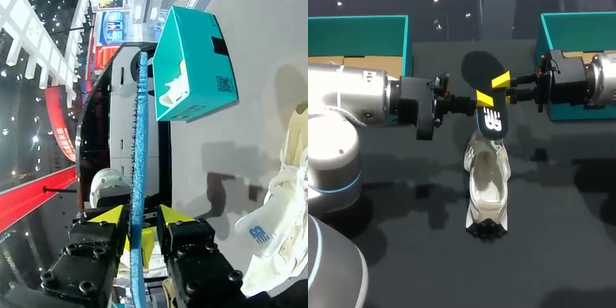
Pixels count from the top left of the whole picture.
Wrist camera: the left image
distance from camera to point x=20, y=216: 3946 millimetres
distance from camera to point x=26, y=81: 4279 millimetres
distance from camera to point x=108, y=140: 2595 millimetres
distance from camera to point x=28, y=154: 4782 millimetres
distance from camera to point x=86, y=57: 5635 millimetres
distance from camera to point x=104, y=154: 2613 millimetres
